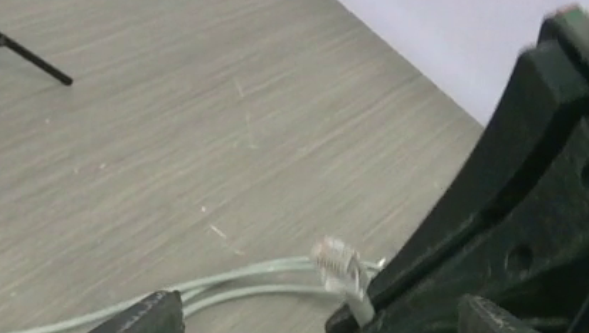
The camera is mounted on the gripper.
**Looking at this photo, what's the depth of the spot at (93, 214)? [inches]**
19.5in

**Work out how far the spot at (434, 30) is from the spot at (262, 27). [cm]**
21.6cm

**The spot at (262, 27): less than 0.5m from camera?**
no

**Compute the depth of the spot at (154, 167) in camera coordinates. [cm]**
54.6cm

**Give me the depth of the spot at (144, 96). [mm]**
599mm

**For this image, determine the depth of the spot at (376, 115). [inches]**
27.3in

